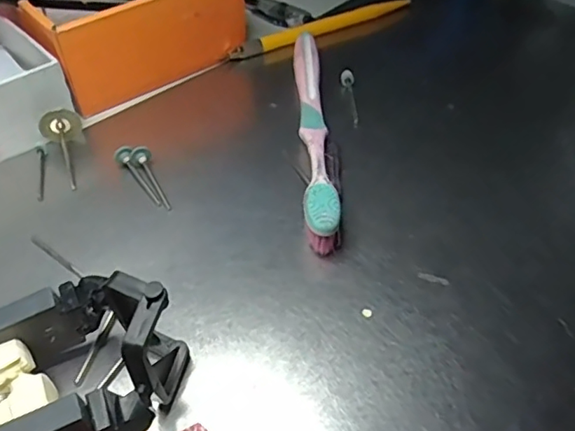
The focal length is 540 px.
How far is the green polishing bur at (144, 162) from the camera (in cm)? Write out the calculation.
Edges: (132, 149), (171, 209)
Actual span parallel to the image plane: about 3.5 cm
Span in pixels = sqrt((171 - 132)^2 + (209 - 149)^2) = 72 px
Depth = focal length * actual span / span in pixels = 540 * 3.5 / 72 = 26.2 cm
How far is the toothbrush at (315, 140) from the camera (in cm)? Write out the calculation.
Edges: (309, 33), (323, 257)
Actual span parallel to the image plane: about 11.4 cm
Span in pixels = sqrt((323 - 309)^2 + (257 - 33)^2) = 224 px
Depth = focal length * actual span / span in pixels = 540 * 11.4 / 224 = 27.5 cm
